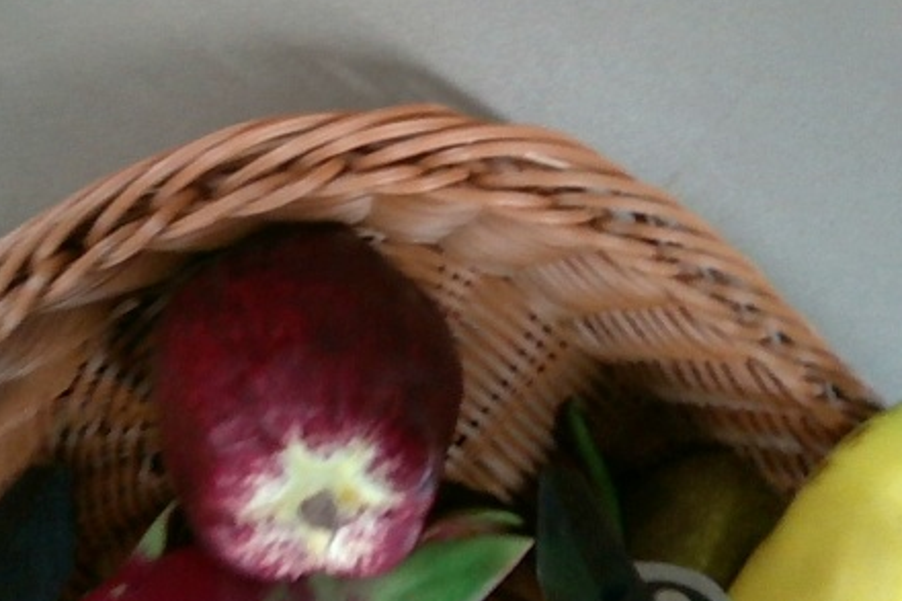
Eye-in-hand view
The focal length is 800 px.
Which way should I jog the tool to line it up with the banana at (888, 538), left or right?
Right
